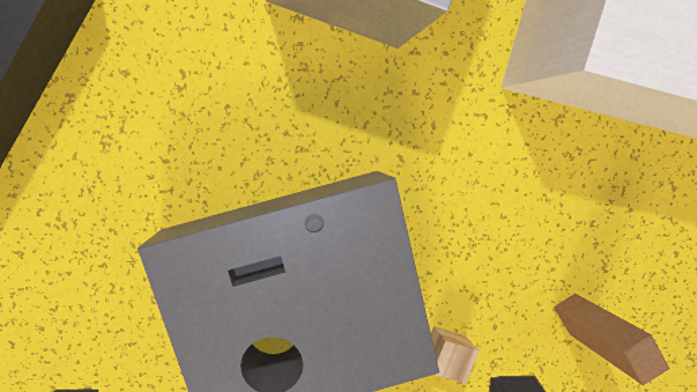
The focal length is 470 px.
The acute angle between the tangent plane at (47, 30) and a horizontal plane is 90°.
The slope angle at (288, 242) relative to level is 0°.
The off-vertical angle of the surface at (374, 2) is 0°.
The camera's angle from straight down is 11°.
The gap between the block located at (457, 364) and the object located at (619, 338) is 2 inches.
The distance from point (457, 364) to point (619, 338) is 3 inches.
